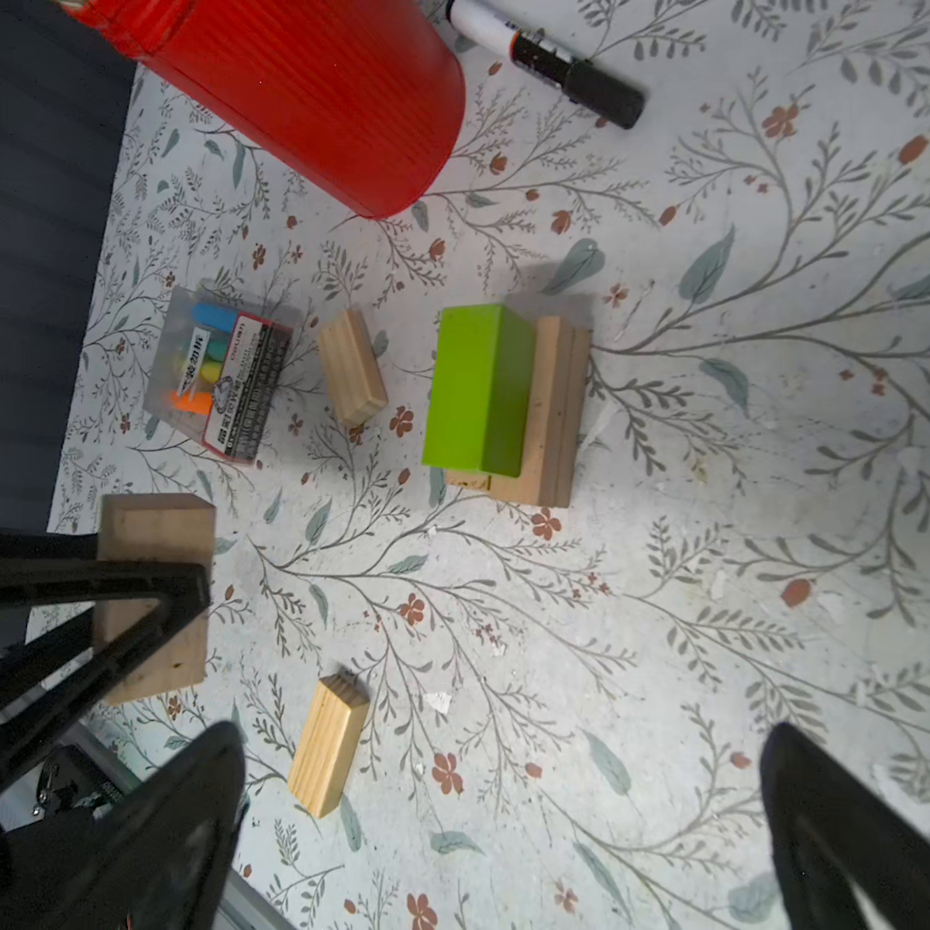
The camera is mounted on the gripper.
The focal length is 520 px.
Prompt: Pulling a string tight with the lime green block @ (486, 340) as the anchor and the grooved pale wood block @ (336, 714) as the far end, which way does it stretch in the image, right or left?
Response: Left

Prompt: If this photo is mirrored horizontally, which side of the plain pale wood block @ (532, 489) will the grooved pale wood block @ (336, 714) be on, left or right?
Response: Right

Prompt: If the photo is trimmed a little at a time from the bottom, which of the grooved pale wood block @ (336, 714) or the plain pale wood block @ (532, 489) gets cut off first?
Response: The grooved pale wood block

Prompt: If this photo were flipped upside down, would the plain pale wood block @ (532, 489) appear below the lime green block @ (486, 340)?
Response: No

